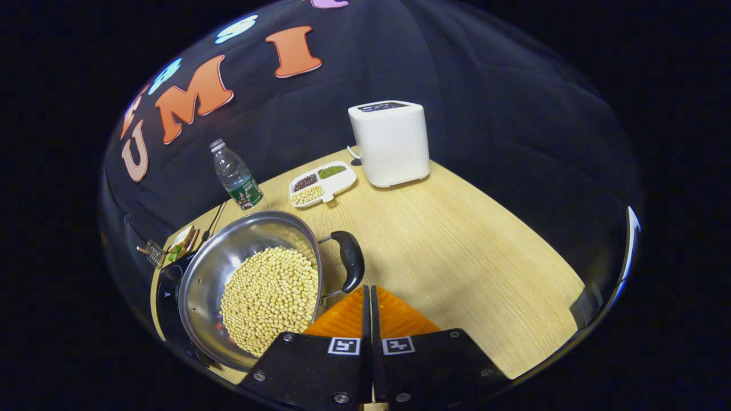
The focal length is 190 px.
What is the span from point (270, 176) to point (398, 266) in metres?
0.591

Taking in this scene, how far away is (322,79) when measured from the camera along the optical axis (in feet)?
1.438

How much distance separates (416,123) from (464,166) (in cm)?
52.0

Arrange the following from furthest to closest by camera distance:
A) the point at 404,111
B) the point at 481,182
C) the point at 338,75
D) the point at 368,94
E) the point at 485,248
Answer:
the point at 481,182
the point at 368,94
the point at 338,75
the point at 404,111
the point at 485,248

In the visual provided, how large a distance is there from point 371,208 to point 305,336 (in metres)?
0.243

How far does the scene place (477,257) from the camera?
0.178 meters

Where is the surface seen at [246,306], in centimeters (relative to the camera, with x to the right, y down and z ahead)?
(-16.1, 14.7, 17.4)

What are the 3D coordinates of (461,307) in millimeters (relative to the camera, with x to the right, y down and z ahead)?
(95, 110, 139)

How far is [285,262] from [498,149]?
0.719m

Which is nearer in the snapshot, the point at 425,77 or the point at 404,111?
the point at 404,111

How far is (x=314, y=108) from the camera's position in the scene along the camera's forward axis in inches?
19.79

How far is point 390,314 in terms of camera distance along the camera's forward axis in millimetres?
96

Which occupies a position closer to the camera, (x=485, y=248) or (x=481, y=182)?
(x=485, y=248)

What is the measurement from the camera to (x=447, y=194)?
0.903 ft

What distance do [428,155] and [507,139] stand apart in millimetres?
443

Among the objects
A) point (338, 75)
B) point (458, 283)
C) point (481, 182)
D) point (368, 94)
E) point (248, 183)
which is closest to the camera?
point (458, 283)

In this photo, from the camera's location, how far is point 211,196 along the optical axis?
20.21 inches

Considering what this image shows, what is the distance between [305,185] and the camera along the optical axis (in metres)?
0.391

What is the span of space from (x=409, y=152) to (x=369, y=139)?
0.217 ft

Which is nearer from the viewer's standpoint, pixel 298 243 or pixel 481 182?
pixel 298 243

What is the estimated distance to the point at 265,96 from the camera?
1.346ft

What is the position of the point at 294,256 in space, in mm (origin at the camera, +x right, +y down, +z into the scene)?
(-99, 72, 235)

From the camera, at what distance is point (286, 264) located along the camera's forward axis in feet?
0.737
